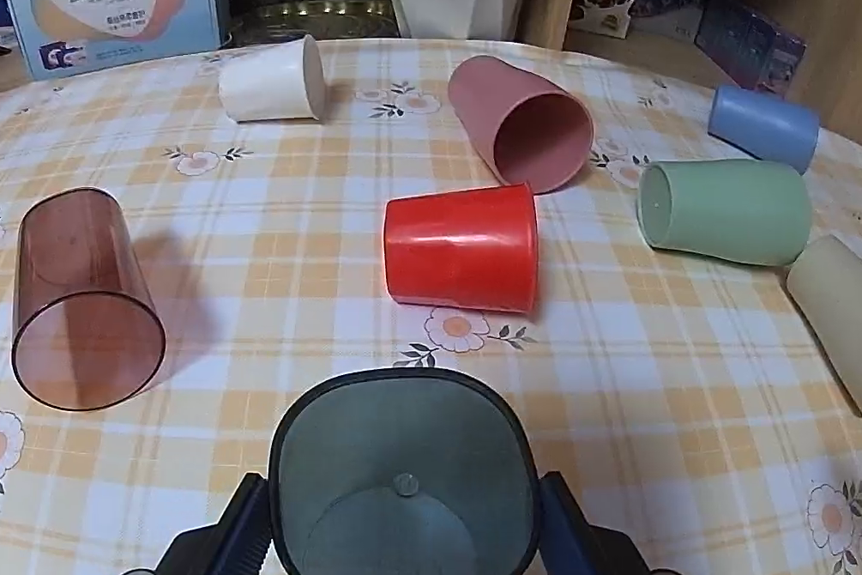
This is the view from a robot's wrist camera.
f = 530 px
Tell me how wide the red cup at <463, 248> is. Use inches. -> 2.6
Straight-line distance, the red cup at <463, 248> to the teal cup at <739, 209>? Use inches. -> 7.2
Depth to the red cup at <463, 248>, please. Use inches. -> 8.8
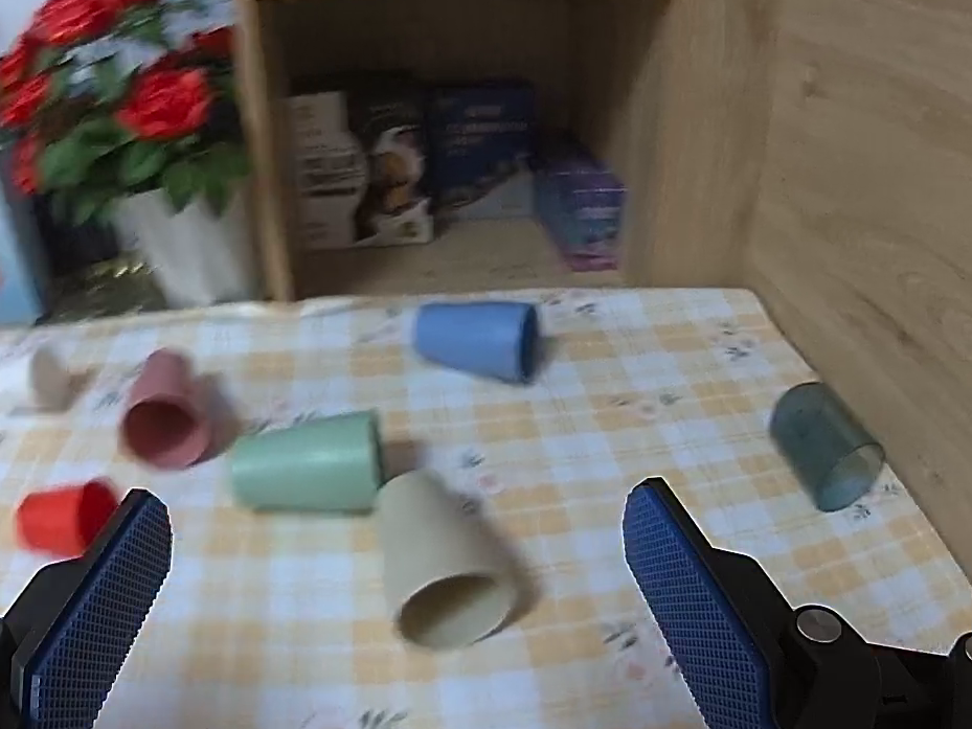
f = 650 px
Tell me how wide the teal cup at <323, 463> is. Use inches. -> 2.5
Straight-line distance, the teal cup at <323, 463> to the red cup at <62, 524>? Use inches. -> 7.4
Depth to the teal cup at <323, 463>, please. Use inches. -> 16.9
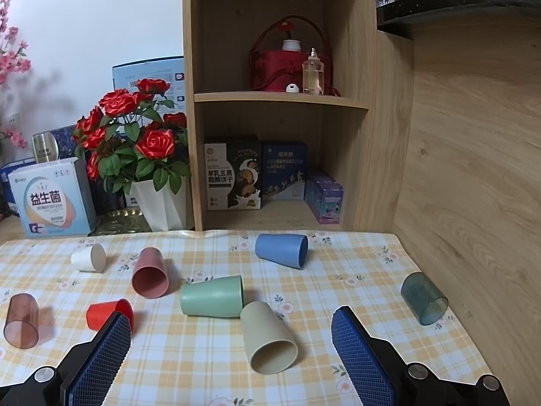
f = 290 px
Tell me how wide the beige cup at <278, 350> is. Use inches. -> 2.6
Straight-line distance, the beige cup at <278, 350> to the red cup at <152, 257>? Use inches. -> 11.7
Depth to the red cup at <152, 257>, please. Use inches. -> 21.7
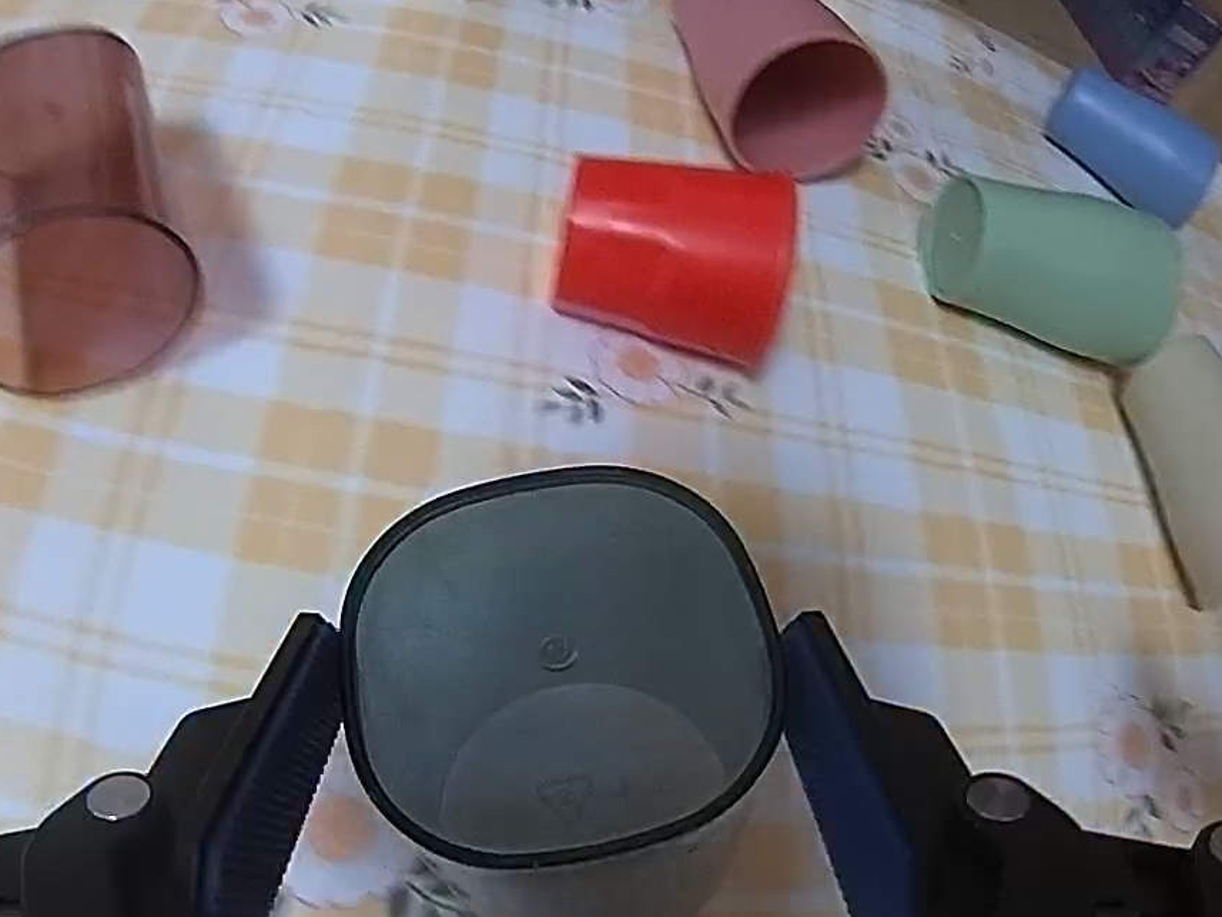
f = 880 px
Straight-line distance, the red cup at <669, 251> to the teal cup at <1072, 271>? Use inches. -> 7.2
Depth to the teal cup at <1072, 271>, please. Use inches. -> 12.0
